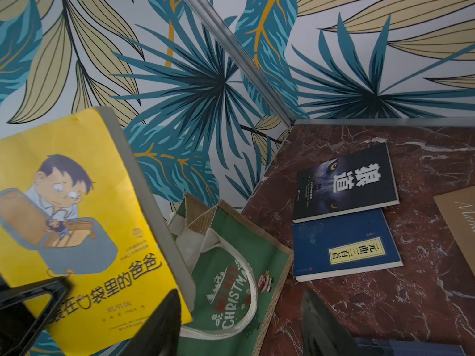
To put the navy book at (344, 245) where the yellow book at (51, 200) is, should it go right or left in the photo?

Left.

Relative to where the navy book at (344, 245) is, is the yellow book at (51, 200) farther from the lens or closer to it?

Closer.

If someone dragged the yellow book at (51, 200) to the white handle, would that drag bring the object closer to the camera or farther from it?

Farther.

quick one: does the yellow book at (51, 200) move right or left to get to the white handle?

Right.

